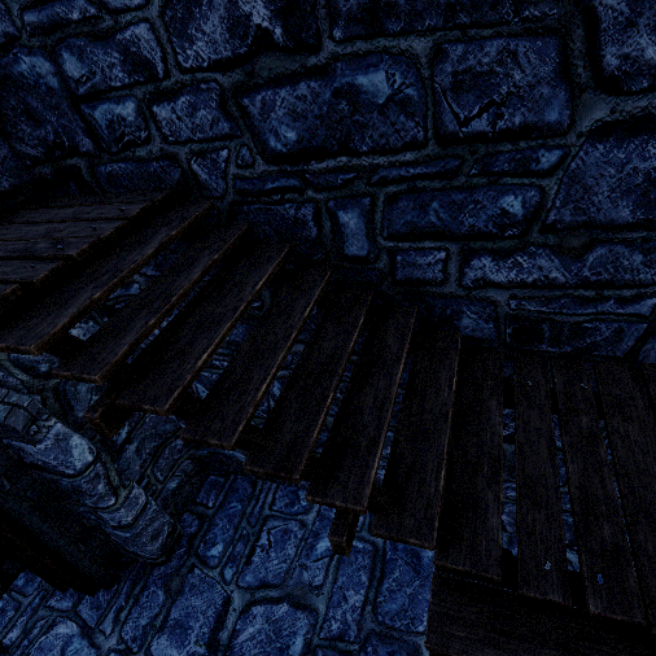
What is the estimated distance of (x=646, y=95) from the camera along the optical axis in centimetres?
231

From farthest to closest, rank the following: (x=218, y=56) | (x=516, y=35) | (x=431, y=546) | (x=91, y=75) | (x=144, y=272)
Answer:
(x=144, y=272), (x=91, y=75), (x=218, y=56), (x=516, y=35), (x=431, y=546)

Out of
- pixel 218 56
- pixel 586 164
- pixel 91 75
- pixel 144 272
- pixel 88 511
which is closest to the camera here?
pixel 586 164

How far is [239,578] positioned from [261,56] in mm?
5832

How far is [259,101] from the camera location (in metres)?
2.94

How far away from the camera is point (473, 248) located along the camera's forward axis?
10.3 feet

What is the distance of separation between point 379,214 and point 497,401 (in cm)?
164

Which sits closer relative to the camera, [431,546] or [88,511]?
[431,546]

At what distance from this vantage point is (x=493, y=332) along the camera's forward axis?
3.53 meters

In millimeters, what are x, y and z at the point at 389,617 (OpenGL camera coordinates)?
(725, -3436, -4805)

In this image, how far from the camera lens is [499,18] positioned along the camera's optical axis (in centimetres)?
230

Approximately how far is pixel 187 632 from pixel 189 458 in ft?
7.37

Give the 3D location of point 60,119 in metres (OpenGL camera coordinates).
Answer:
(-2.26, 1.75, -3.52)

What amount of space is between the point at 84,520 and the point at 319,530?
123 inches

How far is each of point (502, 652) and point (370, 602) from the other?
3496 mm

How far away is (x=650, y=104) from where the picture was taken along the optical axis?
7.64ft

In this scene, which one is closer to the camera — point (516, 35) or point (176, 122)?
point (516, 35)

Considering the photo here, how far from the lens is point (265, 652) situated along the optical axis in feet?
15.5

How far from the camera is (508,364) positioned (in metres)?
3.69

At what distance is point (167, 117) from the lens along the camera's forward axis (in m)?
3.22

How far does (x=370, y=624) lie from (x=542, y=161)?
5.08 m

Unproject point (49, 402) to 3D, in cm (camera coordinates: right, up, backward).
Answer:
(-290, -78, -425)
